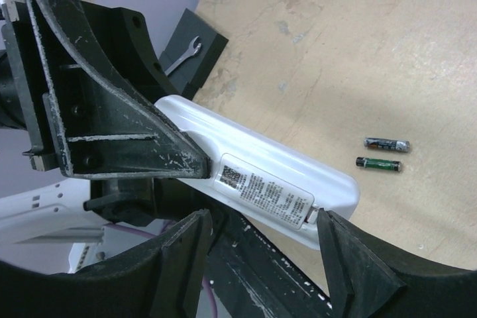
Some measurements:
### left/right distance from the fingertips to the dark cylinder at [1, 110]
left by 16.8cm

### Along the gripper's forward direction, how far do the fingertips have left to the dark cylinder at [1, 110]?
6.6cm

